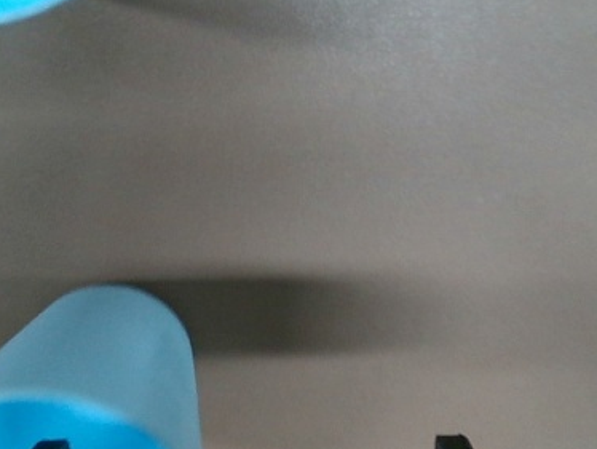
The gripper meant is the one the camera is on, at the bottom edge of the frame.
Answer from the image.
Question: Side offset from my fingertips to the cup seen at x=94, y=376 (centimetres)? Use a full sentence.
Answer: In the left-right direction, the cup seen at x=94, y=376 is displaced from the claw by 4.3 cm to the left.

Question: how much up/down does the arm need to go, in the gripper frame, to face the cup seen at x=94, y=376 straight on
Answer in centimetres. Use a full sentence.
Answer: On the wrist cam picture, the cup seen at x=94, y=376 is away from where the fingers aim, vertically, by 1.8 cm up.

